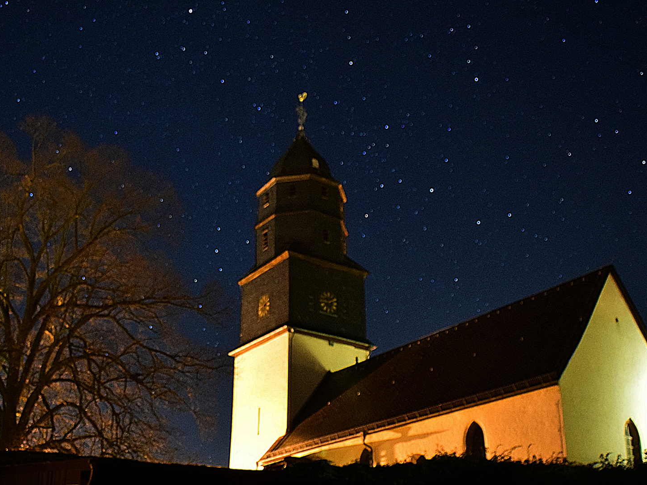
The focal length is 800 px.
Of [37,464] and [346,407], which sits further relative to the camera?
[346,407]

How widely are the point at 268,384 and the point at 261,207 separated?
8.55 meters

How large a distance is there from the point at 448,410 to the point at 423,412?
0.98 meters

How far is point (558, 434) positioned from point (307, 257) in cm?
1612

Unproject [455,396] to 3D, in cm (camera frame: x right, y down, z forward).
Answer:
(393, 457, 2387)

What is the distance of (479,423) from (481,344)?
154 inches

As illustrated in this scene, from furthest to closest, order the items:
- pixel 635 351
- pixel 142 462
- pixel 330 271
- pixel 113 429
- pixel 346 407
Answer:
1. pixel 330 271
2. pixel 346 407
3. pixel 635 351
4. pixel 113 429
5. pixel 142 462

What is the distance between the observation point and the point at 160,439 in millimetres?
20352

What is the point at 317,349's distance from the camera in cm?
3391

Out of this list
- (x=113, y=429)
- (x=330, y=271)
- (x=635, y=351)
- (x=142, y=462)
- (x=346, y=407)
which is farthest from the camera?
(x=330, y=271)

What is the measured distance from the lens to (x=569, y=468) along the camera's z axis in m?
16.4

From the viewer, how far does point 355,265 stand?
3627cm

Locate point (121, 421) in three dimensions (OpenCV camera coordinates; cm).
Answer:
(-498, 444, 1975)

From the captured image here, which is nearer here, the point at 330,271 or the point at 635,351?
the point at 635,351

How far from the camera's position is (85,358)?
66.6ft

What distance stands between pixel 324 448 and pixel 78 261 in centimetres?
1133

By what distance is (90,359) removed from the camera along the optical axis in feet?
66.8

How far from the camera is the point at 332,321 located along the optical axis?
1361 inches

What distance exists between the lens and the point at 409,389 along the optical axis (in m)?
27.1

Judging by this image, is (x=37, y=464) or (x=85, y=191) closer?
(x=37, y=464)

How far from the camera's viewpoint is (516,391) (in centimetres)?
2165

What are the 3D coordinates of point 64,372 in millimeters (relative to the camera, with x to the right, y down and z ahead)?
(-6933, 3500, 21393)

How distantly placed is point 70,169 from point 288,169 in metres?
15.9
